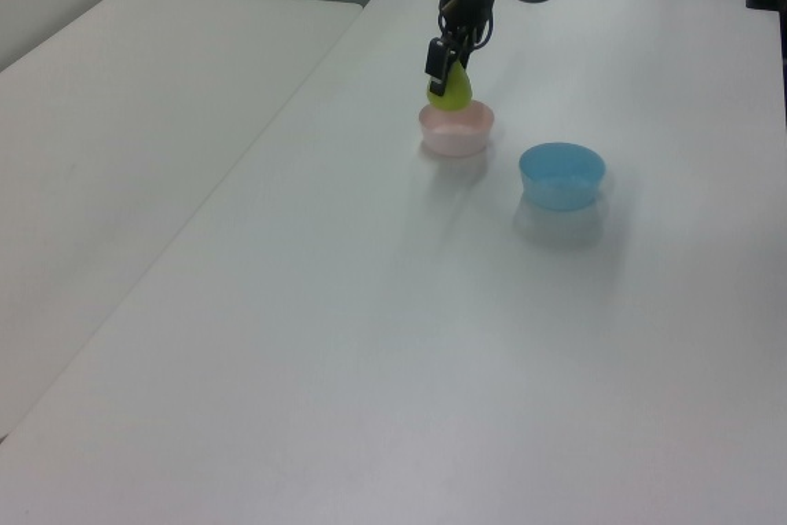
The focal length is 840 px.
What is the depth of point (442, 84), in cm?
122.1
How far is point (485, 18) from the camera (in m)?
1.154
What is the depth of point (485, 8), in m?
1.140
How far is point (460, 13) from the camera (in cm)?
113.9
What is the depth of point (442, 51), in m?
1.152
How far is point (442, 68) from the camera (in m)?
1.175
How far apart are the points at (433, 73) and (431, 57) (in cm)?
2.8
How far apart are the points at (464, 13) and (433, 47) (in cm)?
6.3
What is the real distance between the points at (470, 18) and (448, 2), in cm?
3.7
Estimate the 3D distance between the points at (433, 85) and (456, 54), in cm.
6.1
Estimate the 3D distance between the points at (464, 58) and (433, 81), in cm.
8.1
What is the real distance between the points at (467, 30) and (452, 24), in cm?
4.8
